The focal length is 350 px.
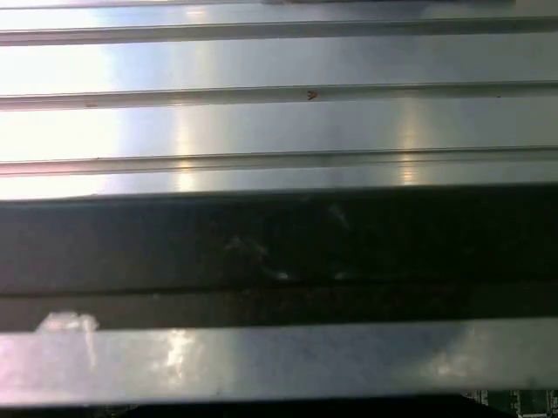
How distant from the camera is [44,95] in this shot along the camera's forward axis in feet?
0.673

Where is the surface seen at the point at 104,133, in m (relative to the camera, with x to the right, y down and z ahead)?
(-0.104, -0.048, 0.208)

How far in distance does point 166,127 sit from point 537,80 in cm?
22.8

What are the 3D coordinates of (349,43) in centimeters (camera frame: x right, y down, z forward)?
(4.4, -10.3, 21.0)

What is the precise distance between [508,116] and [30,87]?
0.958 ft

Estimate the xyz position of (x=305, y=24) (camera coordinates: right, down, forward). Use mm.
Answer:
(17, -115, 209)

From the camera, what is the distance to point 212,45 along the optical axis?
0.684 ft

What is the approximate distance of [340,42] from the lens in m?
0.210

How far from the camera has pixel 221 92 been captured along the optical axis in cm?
21.0

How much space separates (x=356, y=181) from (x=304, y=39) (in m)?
0.092

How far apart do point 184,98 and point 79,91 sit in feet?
0.206

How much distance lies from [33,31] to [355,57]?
0.195 metres

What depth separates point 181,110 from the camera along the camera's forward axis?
0.209 m

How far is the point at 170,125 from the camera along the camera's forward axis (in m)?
0.209

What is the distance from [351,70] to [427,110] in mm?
52

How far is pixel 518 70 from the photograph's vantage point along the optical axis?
0.210 meters

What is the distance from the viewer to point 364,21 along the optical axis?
209 mm

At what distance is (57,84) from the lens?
0.676ft
